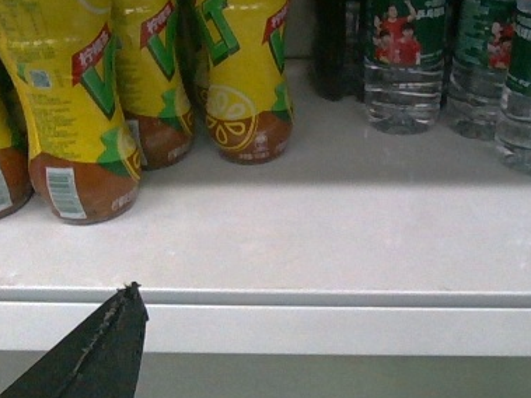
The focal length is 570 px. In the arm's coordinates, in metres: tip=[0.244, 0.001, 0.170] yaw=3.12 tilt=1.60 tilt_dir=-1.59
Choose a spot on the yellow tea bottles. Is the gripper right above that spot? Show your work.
Yellow tea bottles: pixel (59, 46)
Spot straight below the gripper: below the picture
Error right in the picture ≈ -0.147 m
Error up in the picture ≈ 0.218 m
Picture right, in the arm's axes = (cos(yaw), sin(yaw)) = (cos(3.12), sin(3.12)) = (-1.000, 0.022)
Picture up, in the arm's axes = (-sin(yaw), cos(yaw)) = (-0.022, -1.000)
Move = error right · picture right + error up · picture up = -0.147 · (-1.000, 0.022) + 0.218 · (-0.022, -1.000) = (0.142, -0.221) m
Goal = tip + move = (0.244, 0.001) + (0.142, -0.221) = (0.386, -0.220) m
Length of the move = √(0.142² + (-0.221)²) = 0.263 m
Lined up (within 0.02 m)? 0.263 ≥ 0.02, so no
